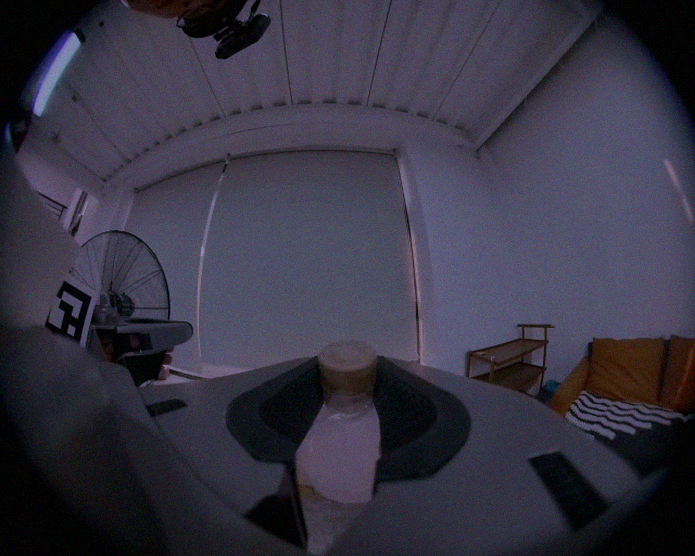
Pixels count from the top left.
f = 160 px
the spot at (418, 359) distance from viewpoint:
115.6 centimetres
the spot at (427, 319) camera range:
111.9 centimetres
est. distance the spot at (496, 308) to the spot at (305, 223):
173.1 centimetres
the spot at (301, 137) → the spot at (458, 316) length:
208.2 centimetres
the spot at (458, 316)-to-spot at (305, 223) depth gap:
21.8 centimetres
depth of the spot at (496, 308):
107.3 centimetres
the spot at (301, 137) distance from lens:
128.0 centimetres
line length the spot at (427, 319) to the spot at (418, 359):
34.6 centimetres
